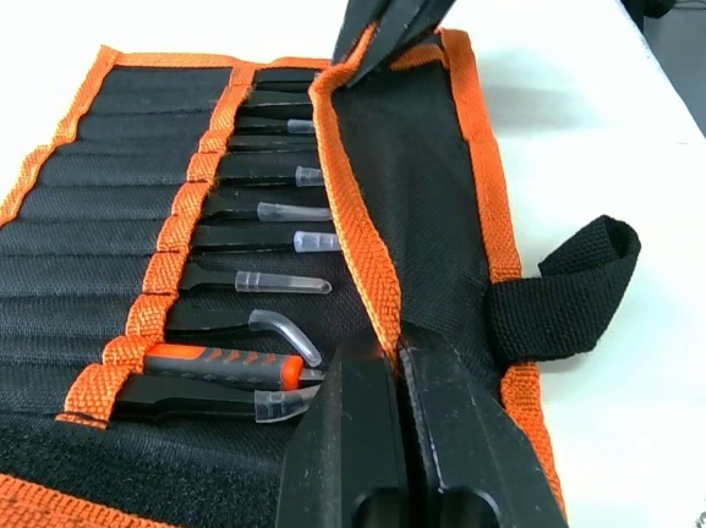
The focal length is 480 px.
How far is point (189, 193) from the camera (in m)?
0.158
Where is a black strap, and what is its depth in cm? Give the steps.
Location: (565, 287)
Edges: (494, 346), (638, 256)
Span in the image = √((638 - 494)² + (346 - 256)²) = 170 px
Actual span ≈ 4.3 cm
Distance = focal length · actual span / span in the image = 480 · 4.3 / 170 = 12.1 cm
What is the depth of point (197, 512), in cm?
9.4
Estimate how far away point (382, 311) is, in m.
0.098
